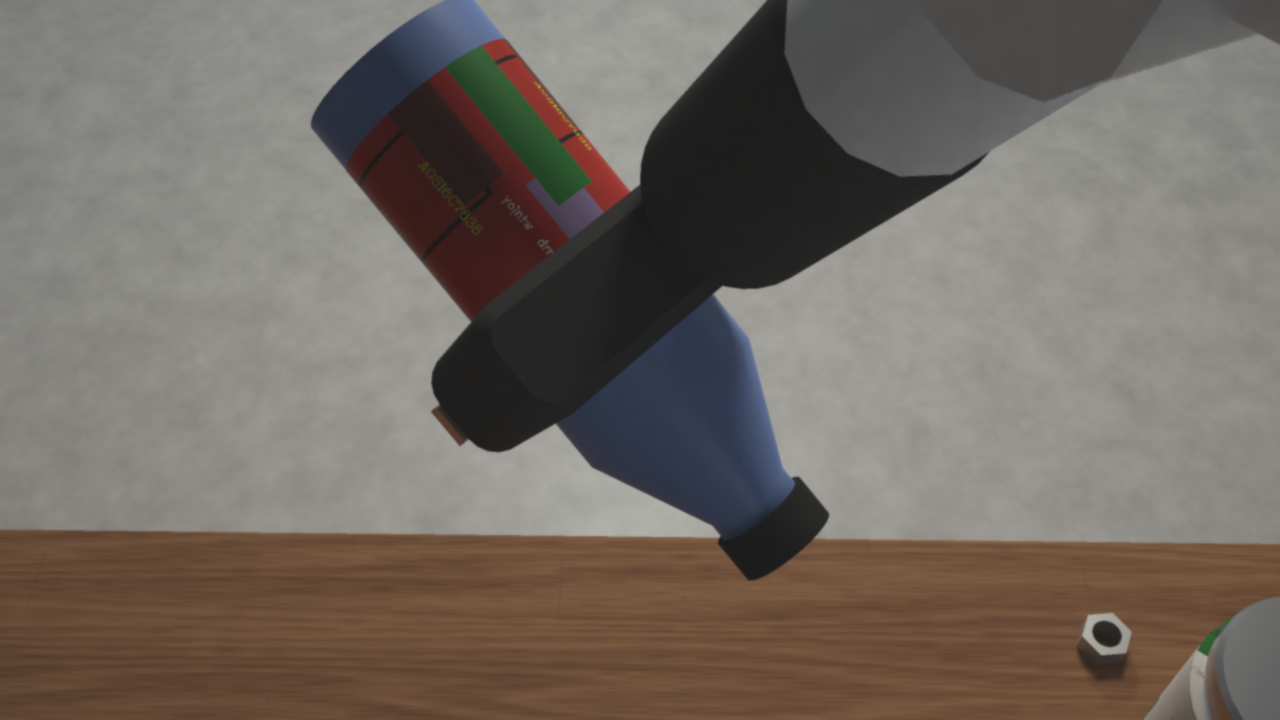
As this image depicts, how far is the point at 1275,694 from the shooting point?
17.94 inches

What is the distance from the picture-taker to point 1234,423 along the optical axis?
170.8 cm

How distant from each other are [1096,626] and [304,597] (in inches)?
14.09

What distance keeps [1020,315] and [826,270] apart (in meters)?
0.27

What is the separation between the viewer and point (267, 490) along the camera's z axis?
64.75 inches

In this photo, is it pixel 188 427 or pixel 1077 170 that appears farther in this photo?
pixel 1077 170

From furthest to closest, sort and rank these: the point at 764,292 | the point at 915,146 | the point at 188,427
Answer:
the point at 764,292
the point at 188,427
the point at 915,146

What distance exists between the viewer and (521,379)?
248mm

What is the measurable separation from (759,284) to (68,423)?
1.64 m

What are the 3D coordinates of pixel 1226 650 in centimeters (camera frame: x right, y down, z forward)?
(20.8, 10.3, 46.6)

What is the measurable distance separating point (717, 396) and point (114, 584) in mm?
380

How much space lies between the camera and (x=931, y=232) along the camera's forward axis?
75.34 inches

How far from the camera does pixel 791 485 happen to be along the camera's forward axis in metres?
0.37

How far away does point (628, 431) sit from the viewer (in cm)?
34.4

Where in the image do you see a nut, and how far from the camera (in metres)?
[1109,628], 0.586 metres

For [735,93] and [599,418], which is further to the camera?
[599,418]

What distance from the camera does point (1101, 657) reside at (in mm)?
574

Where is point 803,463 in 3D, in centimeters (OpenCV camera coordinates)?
(20.8, 13.2, 167.0)
